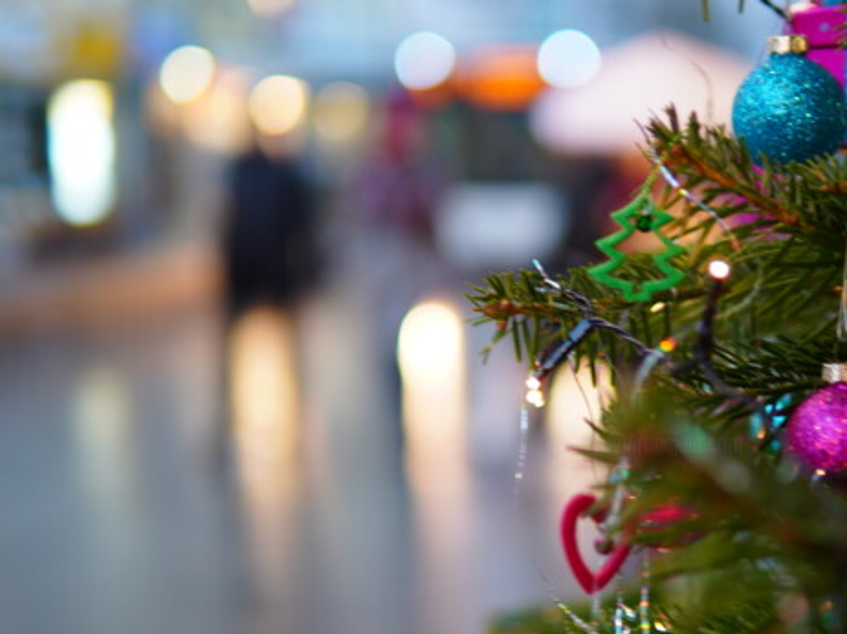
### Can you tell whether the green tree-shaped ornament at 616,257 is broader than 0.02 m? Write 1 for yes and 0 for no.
1

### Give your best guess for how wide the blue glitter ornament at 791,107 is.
0.051 m

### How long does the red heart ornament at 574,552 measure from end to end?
0.043 m

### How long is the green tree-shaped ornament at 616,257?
0.053 m

